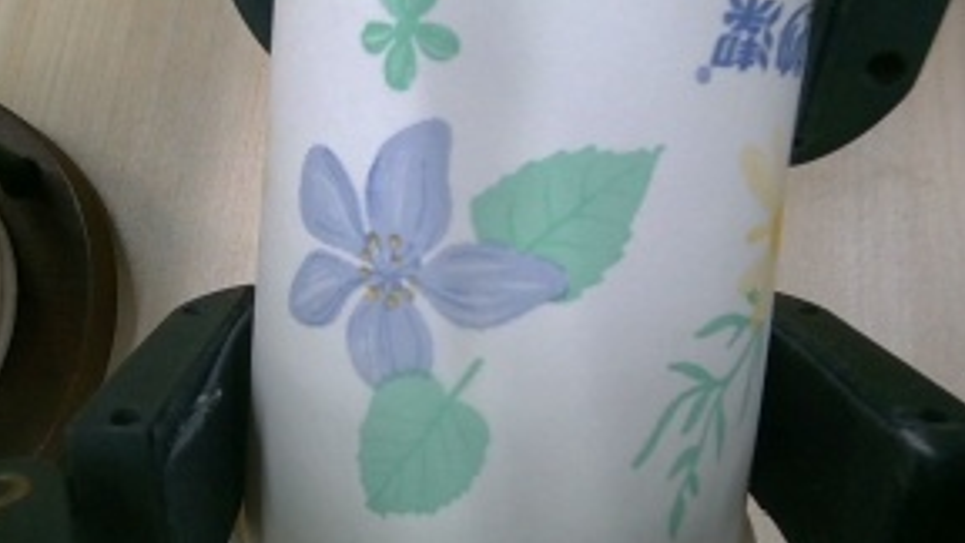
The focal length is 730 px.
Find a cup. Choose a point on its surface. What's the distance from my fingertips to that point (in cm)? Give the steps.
Where the fingertips would meet: at (484, 336), depth ≈ 11.4 cm
Cup: at (517, 222), depth ≈ 5.4 cm
Ahead = object depth − fingertip depth = 5.4 − 11.4 = -6.0 cm
Right of the fingertips ≈ -0.3 cm
Down from the fingertips ≈ -1.2 cm
Straight-line distance = √(ahead² + right² + down²) = √((-6.0)² + (-0.3)² + (-1.2)²) = 6.1 cm
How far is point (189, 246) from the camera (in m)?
0.156
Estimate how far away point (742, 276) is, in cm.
5.9
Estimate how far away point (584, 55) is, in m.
0.052
